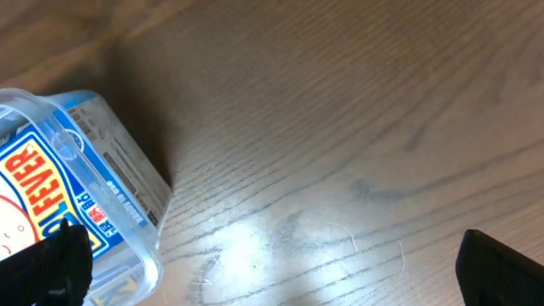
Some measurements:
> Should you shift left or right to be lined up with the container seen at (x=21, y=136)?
Left.
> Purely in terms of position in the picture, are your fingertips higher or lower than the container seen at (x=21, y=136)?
Lower.
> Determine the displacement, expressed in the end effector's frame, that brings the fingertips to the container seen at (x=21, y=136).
15.7 cm to the left; 3.2 cm down; 13.1 cm forward.
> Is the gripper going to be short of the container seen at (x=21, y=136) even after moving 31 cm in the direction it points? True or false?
False.
